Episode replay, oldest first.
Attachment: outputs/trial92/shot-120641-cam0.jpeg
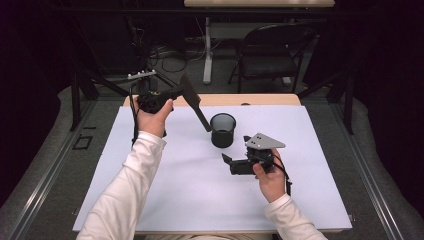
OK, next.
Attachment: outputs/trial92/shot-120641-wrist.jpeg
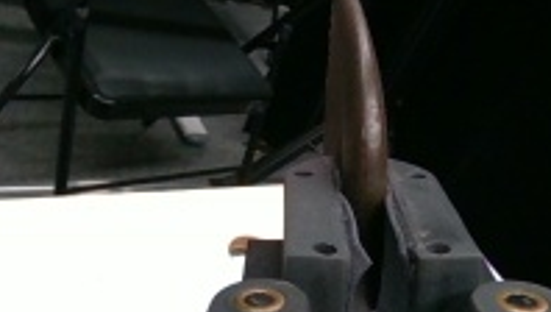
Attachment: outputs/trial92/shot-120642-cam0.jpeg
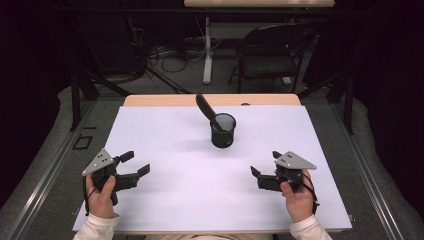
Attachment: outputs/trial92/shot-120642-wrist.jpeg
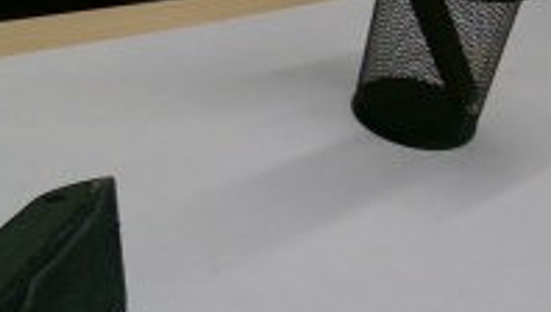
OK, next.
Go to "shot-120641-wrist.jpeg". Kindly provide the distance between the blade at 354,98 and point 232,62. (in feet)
4 feet
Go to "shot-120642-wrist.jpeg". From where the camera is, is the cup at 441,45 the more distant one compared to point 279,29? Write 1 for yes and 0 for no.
0
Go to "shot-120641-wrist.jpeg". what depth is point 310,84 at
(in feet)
5 feet
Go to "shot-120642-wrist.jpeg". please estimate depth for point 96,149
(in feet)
1 foot
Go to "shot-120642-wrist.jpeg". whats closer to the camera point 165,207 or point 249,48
Point 165,207
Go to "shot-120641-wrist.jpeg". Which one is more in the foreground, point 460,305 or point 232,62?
Point 460,305
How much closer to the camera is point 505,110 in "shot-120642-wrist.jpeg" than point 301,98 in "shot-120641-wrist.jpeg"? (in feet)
4 feet
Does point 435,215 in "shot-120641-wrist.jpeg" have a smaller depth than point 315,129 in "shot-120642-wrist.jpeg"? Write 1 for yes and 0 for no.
1
